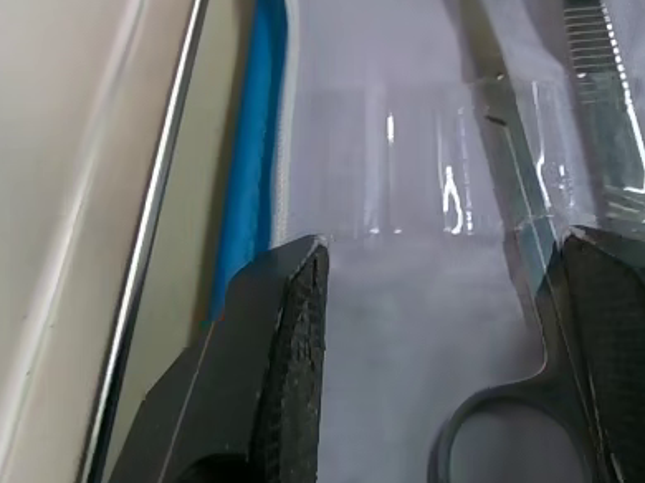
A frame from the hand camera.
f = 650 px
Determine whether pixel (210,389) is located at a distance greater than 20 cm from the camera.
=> No.
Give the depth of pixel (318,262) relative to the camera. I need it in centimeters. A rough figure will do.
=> 9 cm.
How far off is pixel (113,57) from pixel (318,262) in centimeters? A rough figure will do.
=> 9 cm.
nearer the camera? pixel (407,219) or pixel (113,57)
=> Pixel (407,219).
